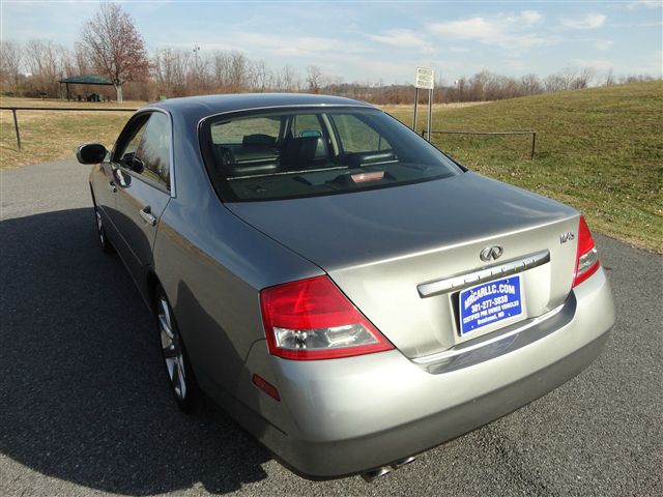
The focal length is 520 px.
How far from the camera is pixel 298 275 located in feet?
5.53

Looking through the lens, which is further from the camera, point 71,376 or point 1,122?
point 1,122

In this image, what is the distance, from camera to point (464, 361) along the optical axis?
71.7 inches

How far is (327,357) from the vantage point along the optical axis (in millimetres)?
1657

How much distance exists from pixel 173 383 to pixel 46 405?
694 millimetres

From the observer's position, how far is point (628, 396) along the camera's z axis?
2.83m

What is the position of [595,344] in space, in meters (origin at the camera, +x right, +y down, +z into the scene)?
(1.14, 0.41, 2.23)

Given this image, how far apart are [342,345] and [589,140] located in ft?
75.5

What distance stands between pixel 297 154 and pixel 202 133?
52 cm

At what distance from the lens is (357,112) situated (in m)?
3.39

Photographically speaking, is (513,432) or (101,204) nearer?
(513,432)

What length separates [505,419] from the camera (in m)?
2.63

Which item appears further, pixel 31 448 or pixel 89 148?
pixel 89 148

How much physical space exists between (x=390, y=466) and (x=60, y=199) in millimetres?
7963

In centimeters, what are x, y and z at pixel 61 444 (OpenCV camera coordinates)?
(-128, 93, 245)

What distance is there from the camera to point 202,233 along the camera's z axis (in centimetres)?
220

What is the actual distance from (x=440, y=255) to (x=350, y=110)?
6.07ft

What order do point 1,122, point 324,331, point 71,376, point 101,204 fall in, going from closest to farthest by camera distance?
point 324,331, point 71,376, point 101,204, point 1,122

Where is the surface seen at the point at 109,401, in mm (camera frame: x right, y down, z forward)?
(-1207, 830, 2799)

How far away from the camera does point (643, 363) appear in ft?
10.4

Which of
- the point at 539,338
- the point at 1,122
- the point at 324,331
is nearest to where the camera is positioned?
the point at 324,331

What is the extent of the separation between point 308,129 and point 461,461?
6.83ft

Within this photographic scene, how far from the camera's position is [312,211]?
7.04 feet
